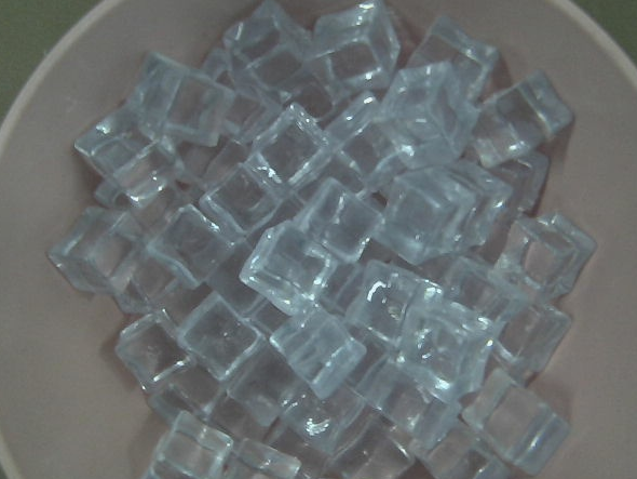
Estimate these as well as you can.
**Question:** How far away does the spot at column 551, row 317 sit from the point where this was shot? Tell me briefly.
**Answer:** About 0.173 metres.

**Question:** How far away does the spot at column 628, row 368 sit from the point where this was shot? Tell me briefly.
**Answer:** About 0.147 metres.

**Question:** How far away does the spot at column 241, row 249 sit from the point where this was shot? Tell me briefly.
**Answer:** About 0.175 metres.

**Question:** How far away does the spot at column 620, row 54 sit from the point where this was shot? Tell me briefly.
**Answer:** About 0.130 metres.

